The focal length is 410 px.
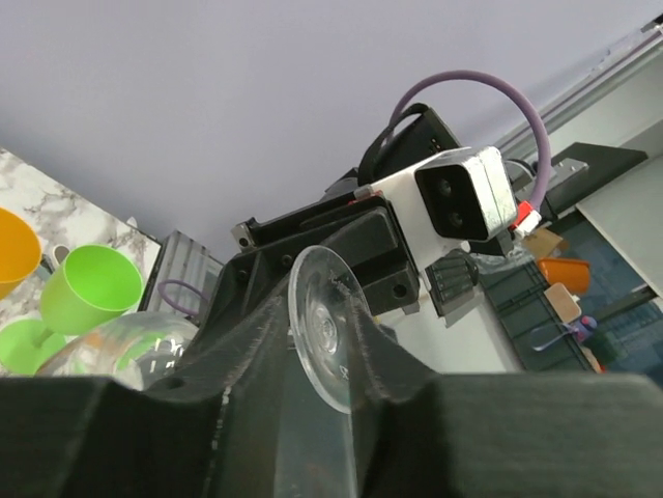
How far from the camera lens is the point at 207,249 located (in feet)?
2.780

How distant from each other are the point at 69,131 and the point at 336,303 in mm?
667

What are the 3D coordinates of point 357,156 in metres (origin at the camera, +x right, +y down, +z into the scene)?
(0.041, -0.174, 0.725)

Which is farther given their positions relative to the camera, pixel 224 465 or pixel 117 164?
pixel 117 164

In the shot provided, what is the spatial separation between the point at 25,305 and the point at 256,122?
16.31 inches

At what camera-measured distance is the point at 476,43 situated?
1.990ft

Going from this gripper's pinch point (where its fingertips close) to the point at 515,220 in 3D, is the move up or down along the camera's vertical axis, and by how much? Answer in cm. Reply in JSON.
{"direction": "up", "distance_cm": 3.6}

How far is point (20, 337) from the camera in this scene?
0.478 metres

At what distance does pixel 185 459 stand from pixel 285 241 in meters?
0.174

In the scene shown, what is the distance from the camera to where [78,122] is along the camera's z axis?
2.081 feet

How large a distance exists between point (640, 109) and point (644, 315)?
128.4 centimetres

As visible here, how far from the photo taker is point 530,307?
2.287 m

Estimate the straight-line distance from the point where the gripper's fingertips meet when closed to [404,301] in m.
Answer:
0.081

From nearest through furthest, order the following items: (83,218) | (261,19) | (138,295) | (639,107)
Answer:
(138,295)
(261,19)
(83,218)
(639,107)

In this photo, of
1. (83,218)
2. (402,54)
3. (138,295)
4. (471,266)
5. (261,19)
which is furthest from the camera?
(471,266)

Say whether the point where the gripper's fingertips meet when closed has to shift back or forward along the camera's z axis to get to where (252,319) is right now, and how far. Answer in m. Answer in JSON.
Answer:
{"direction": "back", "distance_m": 0.029}

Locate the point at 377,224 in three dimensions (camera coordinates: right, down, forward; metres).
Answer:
(0.021, -0.015, 0.202)

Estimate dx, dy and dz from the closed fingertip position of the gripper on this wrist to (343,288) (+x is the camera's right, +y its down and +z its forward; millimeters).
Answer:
(11, -3, 34)

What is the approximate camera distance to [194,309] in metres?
0.728

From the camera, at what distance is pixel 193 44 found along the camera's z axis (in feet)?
1.880

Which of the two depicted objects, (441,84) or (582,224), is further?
(582,224)

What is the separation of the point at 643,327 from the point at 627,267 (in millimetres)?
383

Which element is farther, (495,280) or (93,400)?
(495,280)

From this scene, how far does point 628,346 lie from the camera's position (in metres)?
2.194

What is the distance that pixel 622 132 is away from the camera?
2517mm

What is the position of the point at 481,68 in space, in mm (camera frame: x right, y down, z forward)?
(231, -291, 635)

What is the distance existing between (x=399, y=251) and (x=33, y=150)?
706 mm
